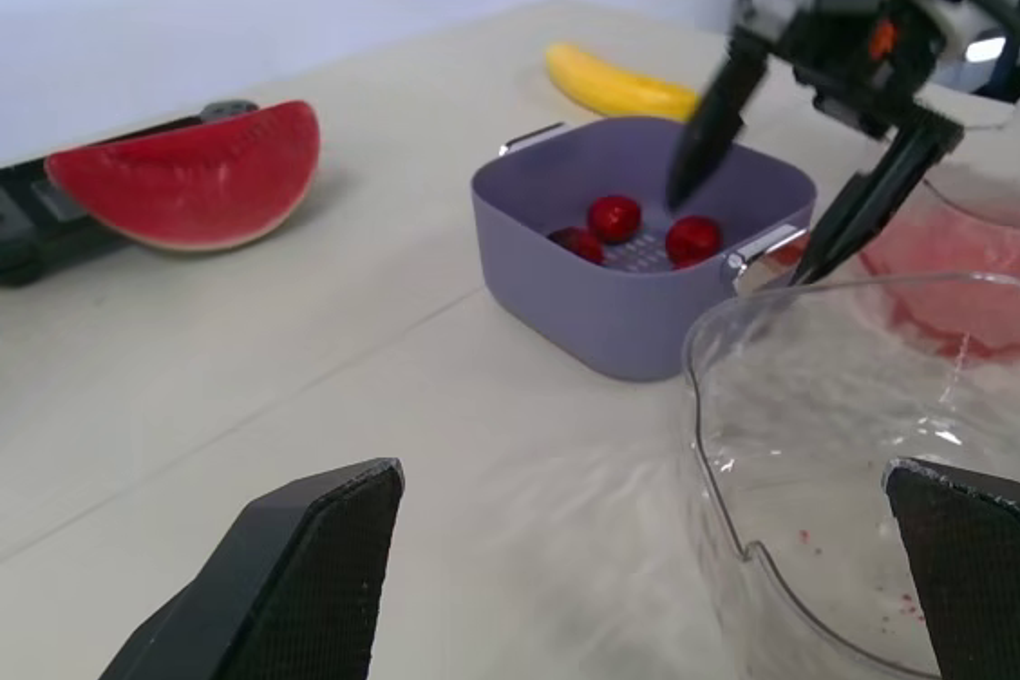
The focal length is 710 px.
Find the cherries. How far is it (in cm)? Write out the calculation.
Pixel: (613, 219)
Edge pixels: (586, 220), (641, 220)
Size in pixels = 641 - 586 = 55 px
Real size ≈ 3.2 cm
Depth = focal length × real size / size in pixels = 710 × 3.2 / 55 = 41.3 cm
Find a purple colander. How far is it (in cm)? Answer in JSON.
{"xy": [599, 302], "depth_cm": 31.2}
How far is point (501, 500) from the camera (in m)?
0.285
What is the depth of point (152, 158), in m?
0.393
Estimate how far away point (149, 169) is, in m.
0.395
